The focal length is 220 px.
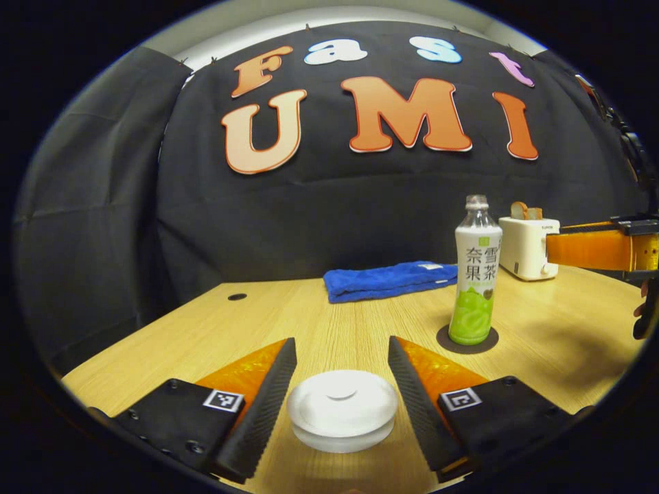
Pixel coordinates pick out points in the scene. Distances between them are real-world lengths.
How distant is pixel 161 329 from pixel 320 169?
0.652 meters

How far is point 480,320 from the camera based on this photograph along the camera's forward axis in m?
0.237

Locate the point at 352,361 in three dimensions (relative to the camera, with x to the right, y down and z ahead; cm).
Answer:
(3.2, 18.9, 28.0)

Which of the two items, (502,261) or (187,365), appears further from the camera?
(502,261)

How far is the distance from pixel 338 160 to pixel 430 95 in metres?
0.417

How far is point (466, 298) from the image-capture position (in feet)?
0.808

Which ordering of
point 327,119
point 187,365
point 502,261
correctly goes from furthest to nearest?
1. point 327,119
2. point 502,261
3. point 187,365

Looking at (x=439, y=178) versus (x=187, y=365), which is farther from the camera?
(x=439, y=178)

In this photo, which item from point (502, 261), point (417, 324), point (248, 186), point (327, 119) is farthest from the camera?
point (248, 186)

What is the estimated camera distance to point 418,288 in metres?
0.505

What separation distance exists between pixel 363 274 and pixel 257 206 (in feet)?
1.358

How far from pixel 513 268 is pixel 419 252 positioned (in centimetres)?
29.7

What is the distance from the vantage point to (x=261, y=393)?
0.242ft

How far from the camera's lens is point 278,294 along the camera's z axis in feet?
1.979

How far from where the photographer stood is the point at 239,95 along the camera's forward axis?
0.624m

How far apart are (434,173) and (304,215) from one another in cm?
42.4

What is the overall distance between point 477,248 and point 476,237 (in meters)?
0.016

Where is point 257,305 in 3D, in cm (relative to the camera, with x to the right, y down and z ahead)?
(-18.8, 17.3, 53.3)

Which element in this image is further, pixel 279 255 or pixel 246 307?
pixel 279 255

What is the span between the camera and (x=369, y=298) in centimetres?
51.5

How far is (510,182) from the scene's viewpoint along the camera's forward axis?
47.5 cm

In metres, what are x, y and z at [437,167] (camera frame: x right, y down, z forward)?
(0.321, -0.272, 0.563)

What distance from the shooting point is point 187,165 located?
0.680m
